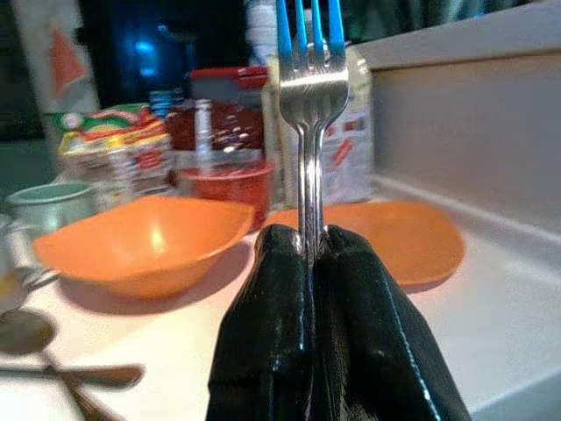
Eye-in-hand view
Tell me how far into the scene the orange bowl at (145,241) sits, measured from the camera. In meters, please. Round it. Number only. 0.39
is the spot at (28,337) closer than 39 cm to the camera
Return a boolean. true
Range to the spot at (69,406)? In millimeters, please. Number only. 216
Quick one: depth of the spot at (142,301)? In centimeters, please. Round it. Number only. 32
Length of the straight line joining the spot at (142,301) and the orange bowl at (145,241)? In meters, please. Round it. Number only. 0.08
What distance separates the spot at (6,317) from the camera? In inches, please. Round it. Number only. 12
